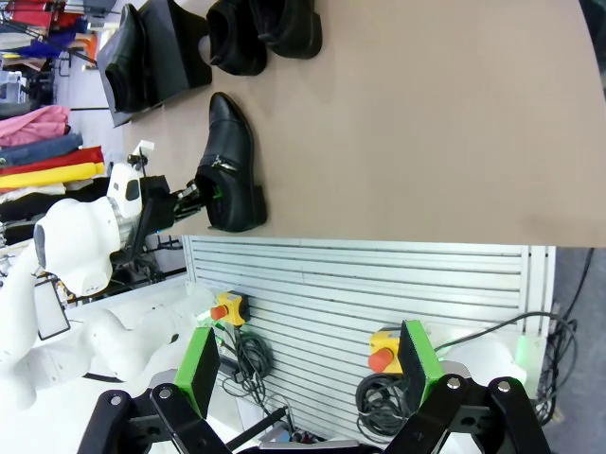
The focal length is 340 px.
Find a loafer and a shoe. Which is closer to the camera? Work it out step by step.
Loafer: pixel (239, 52), depth ~ 50.6 cm
Shoe: pixel (234, 202), depth ~ 58.6 cm
Comparison: 50.6 < 58.6
Answer: loafer
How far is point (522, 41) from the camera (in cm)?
30.7
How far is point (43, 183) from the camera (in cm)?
148.6
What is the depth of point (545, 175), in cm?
33.1
